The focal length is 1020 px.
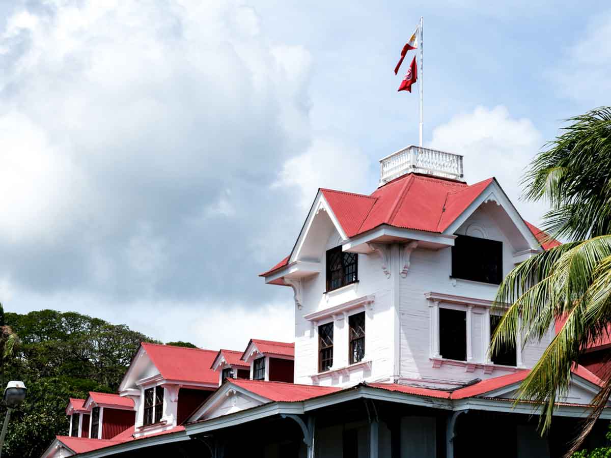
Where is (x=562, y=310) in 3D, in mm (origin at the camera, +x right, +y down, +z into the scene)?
(4563, 1449, 18062)

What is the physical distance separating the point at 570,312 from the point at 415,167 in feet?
49.2

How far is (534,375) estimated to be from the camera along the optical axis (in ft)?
56.1

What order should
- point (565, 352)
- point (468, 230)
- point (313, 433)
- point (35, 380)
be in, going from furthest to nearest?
point (35, 380)
point (468, 230)
point (313, 433)
point (565, 352)

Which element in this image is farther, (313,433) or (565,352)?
(313,433)

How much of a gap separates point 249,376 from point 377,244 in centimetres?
1032

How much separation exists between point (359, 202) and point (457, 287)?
13.3 feet

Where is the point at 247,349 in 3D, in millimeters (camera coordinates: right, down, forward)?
(-2051, 4254, 35844)

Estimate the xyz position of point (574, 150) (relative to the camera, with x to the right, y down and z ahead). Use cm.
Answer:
(510, -149, 1934)

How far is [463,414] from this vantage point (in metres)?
25.5

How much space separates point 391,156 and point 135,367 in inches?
563

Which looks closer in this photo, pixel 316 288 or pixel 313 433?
pixel 313 433

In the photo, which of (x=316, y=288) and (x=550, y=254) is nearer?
(x=550, y=254)

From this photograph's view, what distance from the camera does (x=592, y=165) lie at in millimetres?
19234

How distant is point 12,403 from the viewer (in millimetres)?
19766

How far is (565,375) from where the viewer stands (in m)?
17.0

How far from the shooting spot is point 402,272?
93.5 feet

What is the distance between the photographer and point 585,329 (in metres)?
17.3

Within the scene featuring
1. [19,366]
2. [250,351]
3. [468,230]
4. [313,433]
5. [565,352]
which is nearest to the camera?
[565,352]

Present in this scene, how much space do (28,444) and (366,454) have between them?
27123 mm

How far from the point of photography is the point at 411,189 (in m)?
30.5

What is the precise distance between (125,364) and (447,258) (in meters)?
49.8

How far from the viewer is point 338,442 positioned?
93.4 feet
